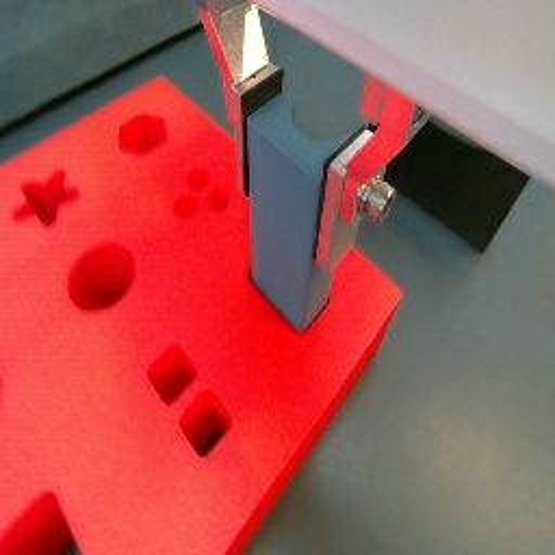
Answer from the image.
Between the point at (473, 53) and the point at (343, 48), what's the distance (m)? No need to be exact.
0.03
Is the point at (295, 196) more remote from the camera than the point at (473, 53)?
yes
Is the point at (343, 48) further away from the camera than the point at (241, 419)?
no
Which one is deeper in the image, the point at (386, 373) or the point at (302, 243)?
point at (386, 373)
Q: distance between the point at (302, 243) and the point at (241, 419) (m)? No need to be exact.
0.06
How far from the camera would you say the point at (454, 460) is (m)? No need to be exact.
0.19
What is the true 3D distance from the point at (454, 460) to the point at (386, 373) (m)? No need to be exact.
0.05
